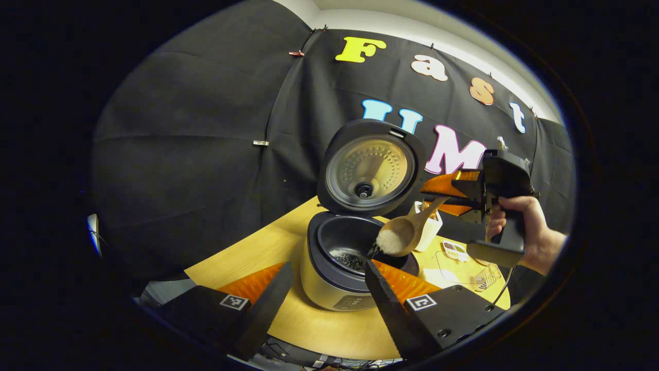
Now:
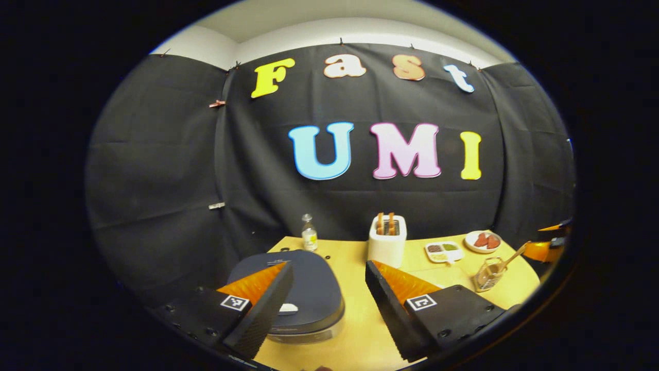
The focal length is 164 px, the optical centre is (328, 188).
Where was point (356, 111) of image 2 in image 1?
[428, 108]
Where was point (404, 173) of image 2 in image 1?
[447, 174]
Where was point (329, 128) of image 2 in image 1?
[402, 111]
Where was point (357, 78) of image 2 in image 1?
[438, 81]
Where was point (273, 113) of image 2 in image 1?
[353, 79]
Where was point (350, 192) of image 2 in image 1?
hidden
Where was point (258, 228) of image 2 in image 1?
[291, 177]
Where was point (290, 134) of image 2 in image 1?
[364, 102]
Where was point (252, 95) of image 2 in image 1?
[336, 57]
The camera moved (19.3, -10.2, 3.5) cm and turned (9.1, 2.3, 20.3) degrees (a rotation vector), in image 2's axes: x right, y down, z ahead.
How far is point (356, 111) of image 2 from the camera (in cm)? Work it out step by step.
In image 1: (428, 108)
Lens distortion: too large to triangulate
Depth ≈ 73.9 cm
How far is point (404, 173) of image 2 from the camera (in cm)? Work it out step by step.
In image 1: (447, 174)
Lens distortion: too large to triangulate
Depth ≈ 73.2 cm
